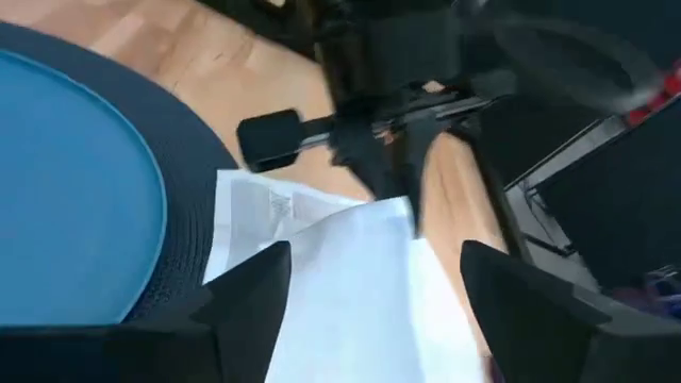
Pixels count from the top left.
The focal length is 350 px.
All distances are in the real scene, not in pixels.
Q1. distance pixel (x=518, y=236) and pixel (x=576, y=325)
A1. 18.5 in.

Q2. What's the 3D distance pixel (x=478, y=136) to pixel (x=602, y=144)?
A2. 93.0 in.

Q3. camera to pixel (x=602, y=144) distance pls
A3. 93.7 in.

